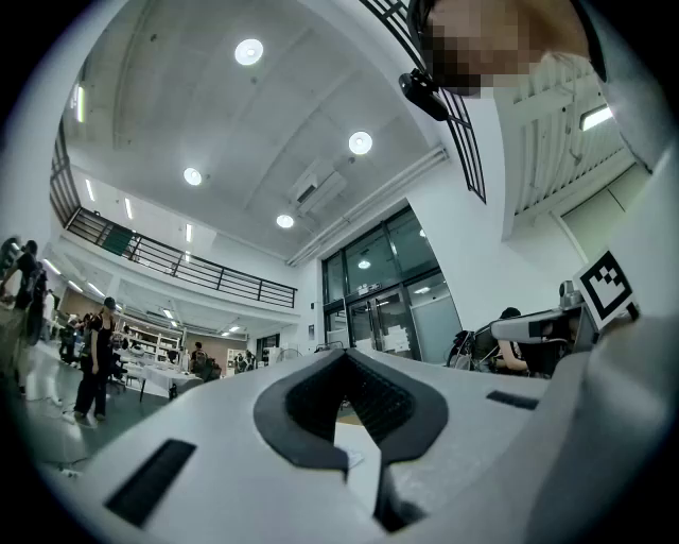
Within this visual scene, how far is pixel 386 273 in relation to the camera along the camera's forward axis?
401.5 cm

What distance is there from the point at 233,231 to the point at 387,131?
550.6 cm

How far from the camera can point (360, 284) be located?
4518 millimetres

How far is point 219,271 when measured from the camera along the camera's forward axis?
4170 mm

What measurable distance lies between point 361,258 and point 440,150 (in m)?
3.668

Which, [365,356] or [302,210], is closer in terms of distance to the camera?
[365,356]

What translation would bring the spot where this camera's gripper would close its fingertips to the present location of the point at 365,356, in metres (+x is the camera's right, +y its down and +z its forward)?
(0.008, 0.002, -0.014)

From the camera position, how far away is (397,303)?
3503mm

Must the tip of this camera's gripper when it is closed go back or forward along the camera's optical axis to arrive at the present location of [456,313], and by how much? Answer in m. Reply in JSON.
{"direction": "forward", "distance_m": 2.393}

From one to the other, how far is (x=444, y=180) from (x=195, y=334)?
976.8 cm

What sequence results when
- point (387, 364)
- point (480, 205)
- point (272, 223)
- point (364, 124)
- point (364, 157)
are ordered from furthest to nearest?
point (272, 223) → point (364, 157) → point (364, 124) → point (480, 205) → point (387, 364)

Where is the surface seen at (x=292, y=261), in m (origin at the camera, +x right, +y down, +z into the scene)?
(-1.857, -0.321, 5.989)

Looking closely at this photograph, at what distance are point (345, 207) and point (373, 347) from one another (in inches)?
173.34

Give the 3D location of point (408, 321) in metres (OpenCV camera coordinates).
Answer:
(1.446, 1.086, 3.170)

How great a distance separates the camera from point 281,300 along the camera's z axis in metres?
5.232

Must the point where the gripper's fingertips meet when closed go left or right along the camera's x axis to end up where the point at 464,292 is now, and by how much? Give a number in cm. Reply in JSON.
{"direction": "right", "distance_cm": 214.0}

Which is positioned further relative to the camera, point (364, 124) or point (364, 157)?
point (364, 157)

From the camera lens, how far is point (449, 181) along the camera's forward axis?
10.160ft

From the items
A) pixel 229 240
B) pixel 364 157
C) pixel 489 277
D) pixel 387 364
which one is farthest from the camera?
pixel 229 240

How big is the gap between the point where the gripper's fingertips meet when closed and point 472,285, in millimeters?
3158

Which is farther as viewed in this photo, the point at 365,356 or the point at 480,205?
the point at 480,205

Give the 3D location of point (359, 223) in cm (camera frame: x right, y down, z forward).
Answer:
(54.9, -139.9, 468.6)

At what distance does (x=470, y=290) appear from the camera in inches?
90.98

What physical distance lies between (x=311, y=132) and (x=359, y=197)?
8.036ft

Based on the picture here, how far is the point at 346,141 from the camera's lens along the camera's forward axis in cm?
368.0

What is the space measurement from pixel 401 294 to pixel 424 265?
2.750 feet

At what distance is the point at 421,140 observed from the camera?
3526mm
